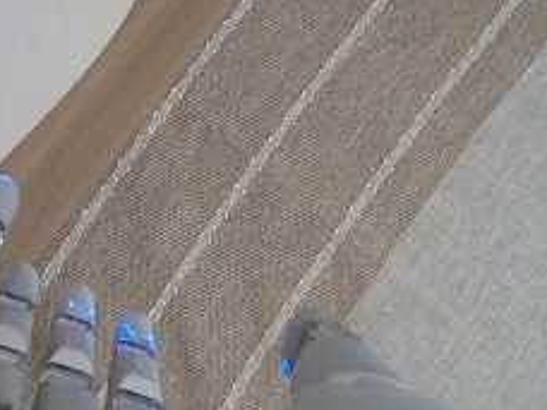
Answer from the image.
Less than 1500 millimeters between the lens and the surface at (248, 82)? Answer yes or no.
yes
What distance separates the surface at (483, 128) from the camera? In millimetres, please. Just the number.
670
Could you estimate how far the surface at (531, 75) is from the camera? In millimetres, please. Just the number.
701
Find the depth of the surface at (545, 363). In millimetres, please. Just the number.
626
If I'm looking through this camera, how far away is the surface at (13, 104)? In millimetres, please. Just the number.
262
